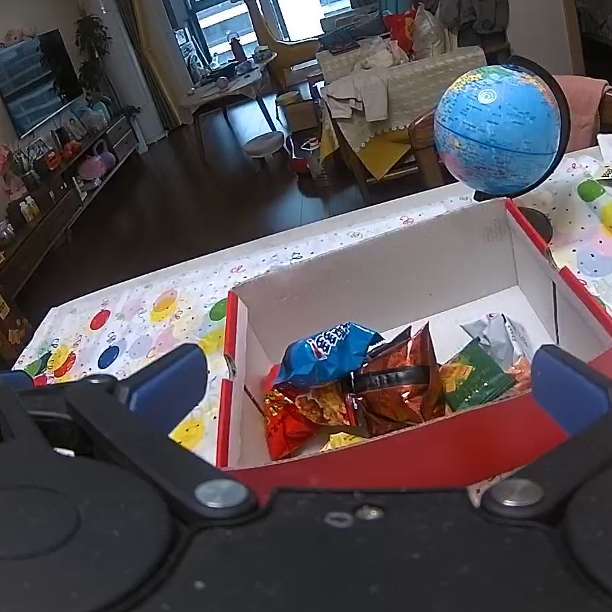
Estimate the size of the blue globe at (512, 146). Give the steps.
Physical size ≈ 14.2 cm
Edges: (474, 69), (534, 189)
Size in pixels = √((534 - 474)² + (189 - 69)²) = 134 px
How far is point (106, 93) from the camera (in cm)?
419.1
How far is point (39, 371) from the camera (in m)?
0.622
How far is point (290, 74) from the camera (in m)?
4.748
